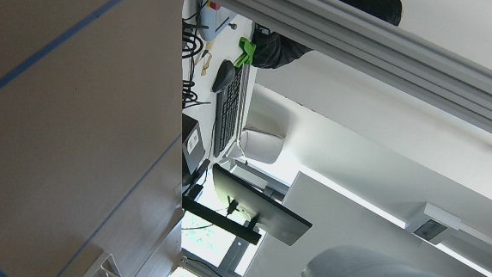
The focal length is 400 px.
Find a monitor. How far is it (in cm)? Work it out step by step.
Pixel: (280, 222)
Endpoints: (214, 179), (300, 235)
Size in pixels = sqrt((300 - 214)**2 + (235 - 179)**2) = 103 px
Real size ~ 30.7 cm
Depth = focal length * real size / size in pixels = 400 * 30.7 / 103 = 119.2 cm
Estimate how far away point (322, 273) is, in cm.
21.8
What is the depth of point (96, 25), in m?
0.43
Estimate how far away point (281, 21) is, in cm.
50.1
